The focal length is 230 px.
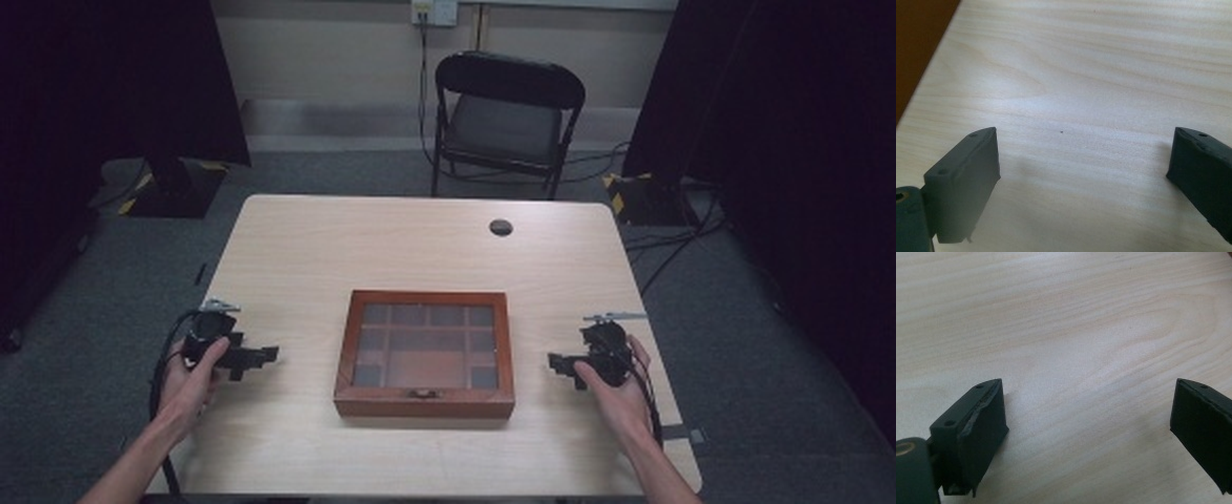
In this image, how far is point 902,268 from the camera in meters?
0.126

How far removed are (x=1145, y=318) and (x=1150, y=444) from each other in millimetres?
73

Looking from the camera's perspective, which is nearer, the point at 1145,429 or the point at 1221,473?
the point at 1221,473

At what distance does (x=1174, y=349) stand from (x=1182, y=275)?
2.29 inches

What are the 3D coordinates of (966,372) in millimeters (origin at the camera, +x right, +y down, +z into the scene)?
(-47, -3, 111)

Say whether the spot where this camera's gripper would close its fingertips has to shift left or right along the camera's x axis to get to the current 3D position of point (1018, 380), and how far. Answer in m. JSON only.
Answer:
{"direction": "left", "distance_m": 0.033}

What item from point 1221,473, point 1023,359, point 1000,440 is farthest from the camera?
point 1023,359

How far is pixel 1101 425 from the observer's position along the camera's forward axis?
4.34 inches

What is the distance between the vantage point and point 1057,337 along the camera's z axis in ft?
0.405

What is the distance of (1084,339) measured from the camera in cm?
12.5

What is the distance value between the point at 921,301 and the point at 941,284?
14mm

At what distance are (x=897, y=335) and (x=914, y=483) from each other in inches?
3.68

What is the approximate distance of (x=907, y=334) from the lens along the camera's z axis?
0.372ft

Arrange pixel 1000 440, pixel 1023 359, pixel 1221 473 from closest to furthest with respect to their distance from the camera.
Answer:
pixel 1221 473
pixel 1000 440
pixel 1023 359

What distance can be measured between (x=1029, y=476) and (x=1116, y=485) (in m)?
0.039

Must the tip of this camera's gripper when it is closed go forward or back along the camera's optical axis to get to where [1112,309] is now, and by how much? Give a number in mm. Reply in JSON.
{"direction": "forward", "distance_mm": 21}

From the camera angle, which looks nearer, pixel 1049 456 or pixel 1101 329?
pixel 1049 456

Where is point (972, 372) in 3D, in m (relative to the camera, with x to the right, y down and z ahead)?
(-0.045, -0.003, 0.111)

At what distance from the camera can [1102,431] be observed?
0.359 feet

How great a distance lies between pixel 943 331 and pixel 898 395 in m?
0.037

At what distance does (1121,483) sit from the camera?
103mm

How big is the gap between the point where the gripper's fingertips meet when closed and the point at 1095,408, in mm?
9

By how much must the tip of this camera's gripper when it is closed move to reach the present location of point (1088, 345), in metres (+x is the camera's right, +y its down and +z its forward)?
(0.003, -0.026, 0.011)

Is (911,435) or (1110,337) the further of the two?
(1110,337)

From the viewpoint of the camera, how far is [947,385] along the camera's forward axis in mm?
107

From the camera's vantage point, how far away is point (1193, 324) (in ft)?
0.455

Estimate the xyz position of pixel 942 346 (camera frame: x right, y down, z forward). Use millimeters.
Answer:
(-60, -15, 113)
